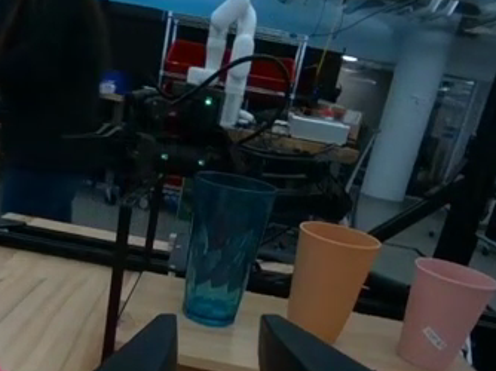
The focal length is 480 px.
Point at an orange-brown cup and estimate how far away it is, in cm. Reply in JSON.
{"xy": [339, 248], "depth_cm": 48.4}
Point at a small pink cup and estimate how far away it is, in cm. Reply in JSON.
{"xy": [452, 290], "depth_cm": 48.3}
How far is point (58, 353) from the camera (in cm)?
51.4
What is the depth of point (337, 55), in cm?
451.9
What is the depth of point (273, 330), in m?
0.098
